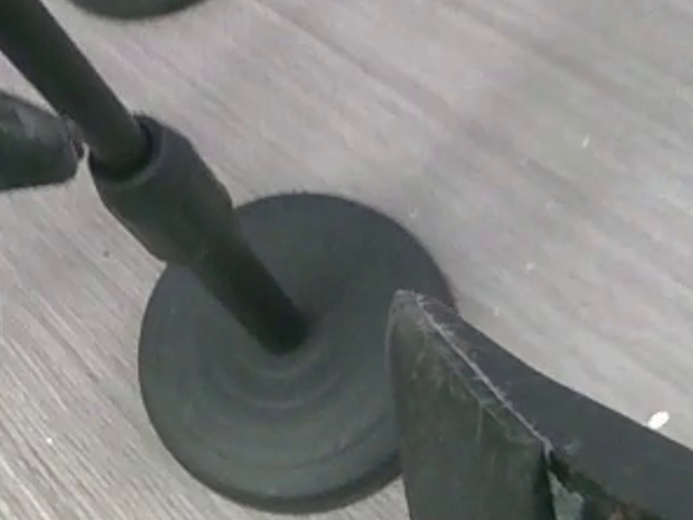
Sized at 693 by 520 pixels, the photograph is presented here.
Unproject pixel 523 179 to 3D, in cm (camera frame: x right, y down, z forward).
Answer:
(5.9, -2.8, 35.7)

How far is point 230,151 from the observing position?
15.14 inches

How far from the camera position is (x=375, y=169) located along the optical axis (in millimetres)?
370

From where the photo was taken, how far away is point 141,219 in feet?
0.744

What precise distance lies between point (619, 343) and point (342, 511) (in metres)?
0.101

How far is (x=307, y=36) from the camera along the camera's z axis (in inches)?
15.64

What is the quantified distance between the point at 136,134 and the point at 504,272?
16.8 cm

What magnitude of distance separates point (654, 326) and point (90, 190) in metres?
0.210

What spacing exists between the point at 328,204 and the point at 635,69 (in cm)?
11.6

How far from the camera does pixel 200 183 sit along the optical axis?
0.762ft

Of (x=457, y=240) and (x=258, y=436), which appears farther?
(x=457, y=240)

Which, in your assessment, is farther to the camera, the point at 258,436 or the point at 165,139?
the point at 258,436

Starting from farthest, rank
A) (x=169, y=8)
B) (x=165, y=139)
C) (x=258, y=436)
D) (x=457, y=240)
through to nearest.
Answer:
(x=169, y=8)
(x=457, y=240)
(x=258, y=436)
(x=165, y=139)

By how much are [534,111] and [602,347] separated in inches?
3.46

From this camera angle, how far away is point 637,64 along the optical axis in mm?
364

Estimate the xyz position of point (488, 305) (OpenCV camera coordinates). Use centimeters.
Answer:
(4.5, 1.4, 34.3)

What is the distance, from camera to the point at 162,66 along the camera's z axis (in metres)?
0.407

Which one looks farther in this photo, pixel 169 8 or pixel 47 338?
pixel 169 8

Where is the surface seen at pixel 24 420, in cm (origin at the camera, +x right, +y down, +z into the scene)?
(-11.8, 5.9, 36.1)

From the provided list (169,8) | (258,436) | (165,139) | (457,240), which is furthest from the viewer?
(169,8)

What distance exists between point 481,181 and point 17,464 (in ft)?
0.631

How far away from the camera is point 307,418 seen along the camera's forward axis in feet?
1.068

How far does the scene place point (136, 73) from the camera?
1.340 ft
